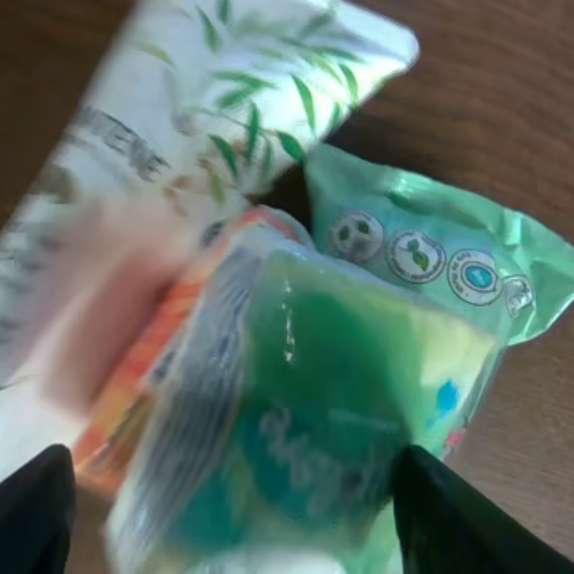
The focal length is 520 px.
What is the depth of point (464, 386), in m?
0.098
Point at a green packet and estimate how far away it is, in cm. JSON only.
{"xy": [439, 239], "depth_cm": 12.4}
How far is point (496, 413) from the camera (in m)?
0.172
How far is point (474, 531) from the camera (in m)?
0.064
